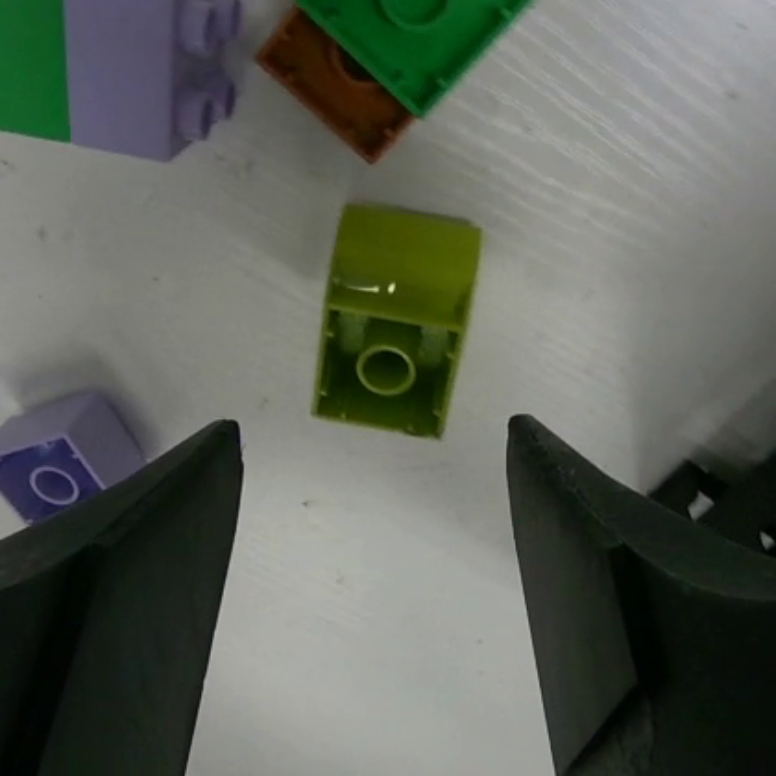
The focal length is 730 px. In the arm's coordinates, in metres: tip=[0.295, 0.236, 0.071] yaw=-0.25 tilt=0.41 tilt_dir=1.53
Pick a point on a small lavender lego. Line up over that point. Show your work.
Small lavender lego: pixel (56, 453)
Where the gripper would land: (384, 380)
Gap right in the image ≈ -0.088 m
Gap up in the image ≈ -0.028 m
Image right, in the arm's axes = (cos(yaw), sin(yaw)) = (cos(-0.25), sin(-0.25)) = (0.969, -0.247)
Image up, in the arm's axes = (-sin(yaw), cos(yaw)) = (0.247, 0.969)
Move = gap right · image right + gap up · image up = -0.088 · (0.969, -0.247) + (-0.028) · (0.247, 0.969) = (-0.092, -0.005) m
New position = tip + move = (0.295, 0.236) + (-0.092, -0.005) = (0.203, 0.231) m
Distance to move = √((-0.092)² + (-0.005)²) = 0.092 m
Lined up already (within 0.02 m)? 0.092 ≥ 0.02, so no
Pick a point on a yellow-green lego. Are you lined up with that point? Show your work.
Yellow-green lego: pixel (396, 320)
Where the gripper would land: (384, 380)
Gap right in the image ≈ 0.003 m
Gap up in the image ≈ 0.017 m
Image right, in the arm's axes = (cos(yaw), sin(yaw)) = (cos(-0.25), sin(-0.25)) = (0.969, -0.247)
Image up, in the arm's axes = (-sin(yaw), cos(yaw)) = (0.247, 0.969)
Move = gap right · image right + gap up · image up = 0.003 · (0.969, -0.247) + 0.017 · (0.247, 0.969) = (0.007, 0.016) m
New position = tip + move = (0.295, 0.236) + (0.007, 0.016) = (0.302, 0.252) m
Distance to move = √(0.007² + 0.016²) = 0.017 m
Lined up (within 0.02 m)? 0.017 < 0.02, so yes
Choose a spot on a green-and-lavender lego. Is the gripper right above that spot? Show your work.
Green-and-lavender lego: pixel (91, 41)
Where the gripper would land: (384, 380)
Gap right in the image ≈ -0.048 m
Gap up in the image ≈ 0.074 m
Image right, in the arm's axes = (cos(yaw), sin(yaw)) = (cos(-0.25), sin(-0.25)) = (0.969, -0.247)
Image up, in the arm's axes = (-sin(yaw), cos(yaw)) = (0.247, 0.969)
Move = gap right · image right + gap up · image up = -0.048 · (0.969, -0.247) + 0.074 · (0.247, 0.969) = (-0.028, 0.084) m
New position = tip + move = (0.295, 0.236) + (-0.028, 0.084) = (0.267, 0.320) m
Distance to move = √((-0.028)² + 0.084²) = 0.089 m
Lined up (within 0.02 m)? 0.089 ≥ 0.02, so no
